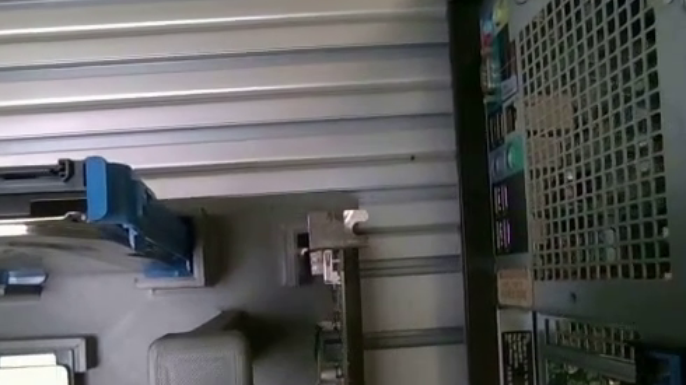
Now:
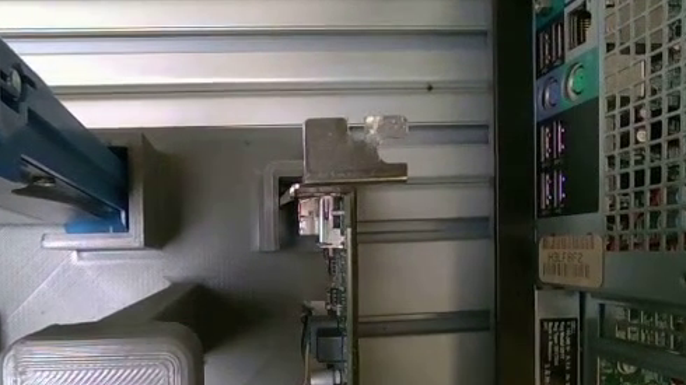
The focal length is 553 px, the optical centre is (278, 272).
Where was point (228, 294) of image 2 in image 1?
[264, 319]
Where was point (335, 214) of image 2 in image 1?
[334, 262]
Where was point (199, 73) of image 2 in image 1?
[238, 156]
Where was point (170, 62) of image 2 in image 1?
[216, 148]
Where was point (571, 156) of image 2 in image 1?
[514, 210]
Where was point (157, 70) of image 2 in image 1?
[207, 155]
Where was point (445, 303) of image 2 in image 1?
[429, 321]
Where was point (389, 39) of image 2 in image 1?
[379, 124]
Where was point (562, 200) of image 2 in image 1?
[510, 242]
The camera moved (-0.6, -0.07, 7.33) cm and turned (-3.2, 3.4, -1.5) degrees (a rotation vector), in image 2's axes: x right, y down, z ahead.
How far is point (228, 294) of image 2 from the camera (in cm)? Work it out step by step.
Same point in image 1: (264, 319)
Lens distortion: small
Without the rotation = (264, 319) rotated by (3.2, -3.4, 1.5) degrees = (230, 287)
Parallax in y = 287 - 294 = -7 px, too small to triangulate
Estimated depth ~ 21.7 cm
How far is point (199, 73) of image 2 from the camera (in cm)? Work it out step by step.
Same point in image 1: (238, 156)
Lens distortion: small
Without the rotation = (238, 156) rotated by (3.2, -3.4, 1.5) degrees = (208, 121)
Parallax in y = 121 - 73 = 48 px
Pixels from centre = 121 - 272 = -151 px
Depth = (focal length * move down - pixels from centre * move ahead) / parallax = (553 * (-0.07) - (-151) * 7.33) / 48 = (-38.71 - (-1106.83)) / 48 = 1068.12 / 48 = 22.3 cm
